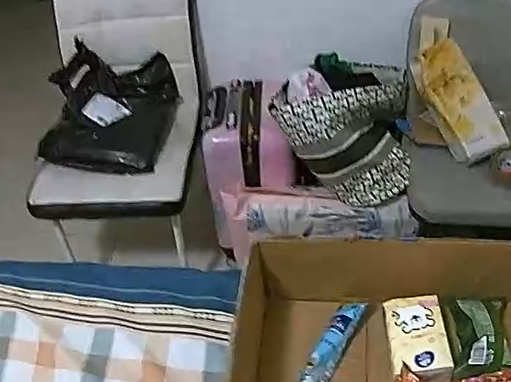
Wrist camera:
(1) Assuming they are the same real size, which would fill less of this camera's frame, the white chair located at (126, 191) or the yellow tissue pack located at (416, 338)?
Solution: the white chair
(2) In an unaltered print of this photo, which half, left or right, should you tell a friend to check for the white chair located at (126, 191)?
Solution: left
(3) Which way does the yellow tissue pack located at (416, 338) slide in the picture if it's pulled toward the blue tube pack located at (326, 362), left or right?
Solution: left
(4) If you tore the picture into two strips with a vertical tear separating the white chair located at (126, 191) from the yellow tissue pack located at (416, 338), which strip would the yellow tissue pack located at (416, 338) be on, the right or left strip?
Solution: right
